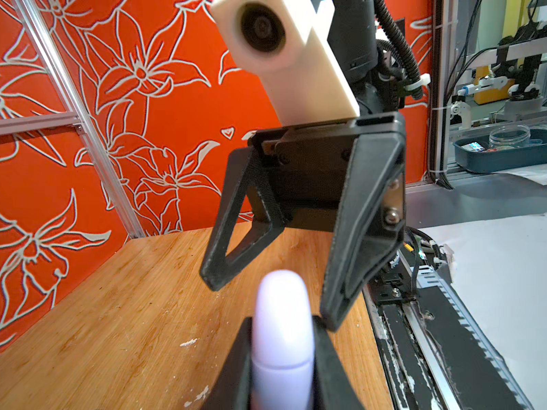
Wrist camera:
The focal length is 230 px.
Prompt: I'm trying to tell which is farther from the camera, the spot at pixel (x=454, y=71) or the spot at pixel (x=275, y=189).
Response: The spot at pixel (x=454, y=71) is the farther one.

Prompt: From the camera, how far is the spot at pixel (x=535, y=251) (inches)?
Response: The depth is 15 in.

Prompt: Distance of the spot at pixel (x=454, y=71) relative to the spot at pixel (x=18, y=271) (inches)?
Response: Looks like 44 in.

